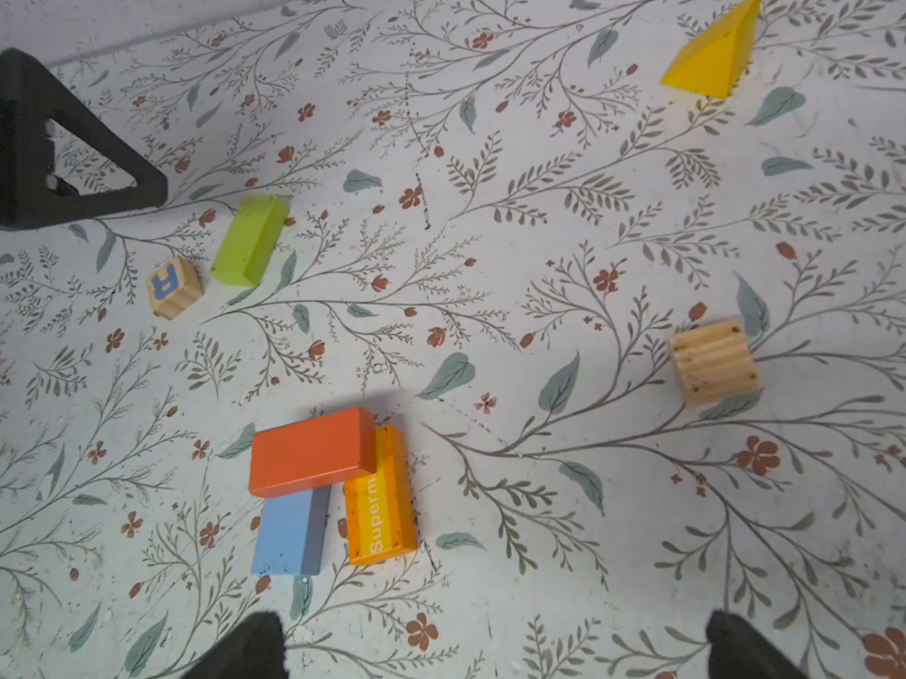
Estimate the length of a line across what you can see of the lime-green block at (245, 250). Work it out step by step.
True size ≈ 6.3 cm
Opposite edges: (231, 284), (268, 196)
Apparent size = √((268 − 231)² + (284 − 196)²) = 95 px
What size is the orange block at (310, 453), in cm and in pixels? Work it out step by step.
True size ≈ 6.4 cm
Opposite edges: (250, 469), (373, 438)
Apparent size = √((373 − 250)² + (469 − 438)²) = 127 px
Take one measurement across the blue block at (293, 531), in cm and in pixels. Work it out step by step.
True size ≈ 3.3 cm
Opposite edges: (260, 526), (324, 536)
Apparent size = √((324 − 260)² + (536 − 526)²) = 65 px
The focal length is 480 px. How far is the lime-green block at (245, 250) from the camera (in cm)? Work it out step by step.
Distance from the camera = focal length × true size ÷ apparent size = 480 × 6.3 ÷ 95 = 31.8 cm
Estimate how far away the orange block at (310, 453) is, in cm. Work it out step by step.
Distance from the camera = focal length × true size ÷ apparent size = 480 × 6.4 ÷ 127 = 24.2 cm
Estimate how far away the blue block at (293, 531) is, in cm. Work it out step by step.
Distance from the camera = focal length × true size ÷ apparent size = 480 × 3.3 ÷ 65 = 24.4 cm
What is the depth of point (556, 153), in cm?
29.5
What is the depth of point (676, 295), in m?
0.24
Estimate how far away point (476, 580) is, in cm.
21.8
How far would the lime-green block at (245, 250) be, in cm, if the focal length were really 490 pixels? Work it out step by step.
Distance from the camera = focal length × true size ÷ apparent size = 490 × 6.3 ÷ 95 = 32.5 cm
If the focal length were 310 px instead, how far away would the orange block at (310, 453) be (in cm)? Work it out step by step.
Distance from the camera = focal length × true size ÷ apparent size = 310 × 6.4 ÷ 127 = 15.6 cm
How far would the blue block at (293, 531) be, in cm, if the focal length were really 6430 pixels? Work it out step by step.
Distance from the camera = focal length × true size ÷ apparent size = 6430 × 3.3 ÷ 65 = 326.4 cm
